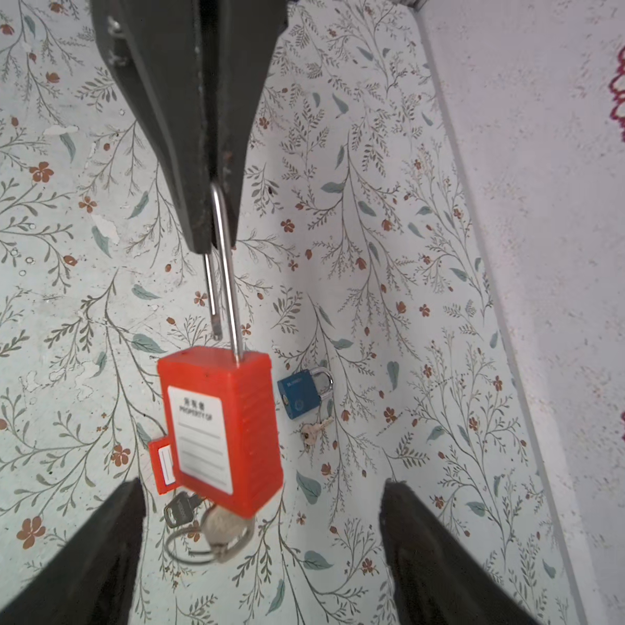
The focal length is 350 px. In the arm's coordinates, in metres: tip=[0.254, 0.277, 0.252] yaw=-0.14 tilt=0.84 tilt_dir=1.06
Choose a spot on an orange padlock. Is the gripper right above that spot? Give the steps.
Orange padlock: pixel (217, 387)
Where the gripper would land: (242, 491)
Error right in the picture ≈ -0.011 m
Error up in the picture ≈ 0.029 m
Picture right, in the arm's axes = (cos(yaw), sin(yaw)) = (cos(-0.14), sin(-0.14)) = (0.990, -0.140)
Picture up, in the arm's axes = (-sin(yaw), cos(yaw)) = (0.140, 0.990)
Move = error right * picture right + error up * picture up = -0.011 * (0.990, -0.140) + 0.029 * (0.140, 0.990) = (-0.007, 0.030) m
New position = tip + move = (0.254, 0.277) + (-0.007, 0.030) = (0.247, 0.307) m
Length of the move = sqrt((-0.007)^2 + 0.030^2) = 0.031 m
Lined up (within 0.02 m)? 0.031 >= 0.02, so no
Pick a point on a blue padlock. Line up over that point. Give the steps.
Blue padlock: pixel (300, 394)
Where the gripper would land: (242, 491)
Error right in the picture ≈ 0.134 m
Error up in the picture ≈ 0.040 m
Picture right, in the arm's axes = (cos(yaw), sin(yaw)) = (cos(-0.14), sin(-0.14)) = (0.990, -0.140)
Picture up, in the arm's axes = (-sin(yaw), cos(yaw)) = (0.140, 0.990)
Move = error right * picture right + error up * picture up = 0.134 * (0.990, -0.140) + 0.040 * (0.140, 0.990) = (0.138, 0.021) m
New position = tip + move = (0.254, 0.277) + (0.138, 0.021) = (0.392, 0.298) m
Length of the move = sqrt(0.138^2 + 0.021^2) = 0.140 m
Lined up already (within 0.02 m)? 0.140 >= 0.02, so no
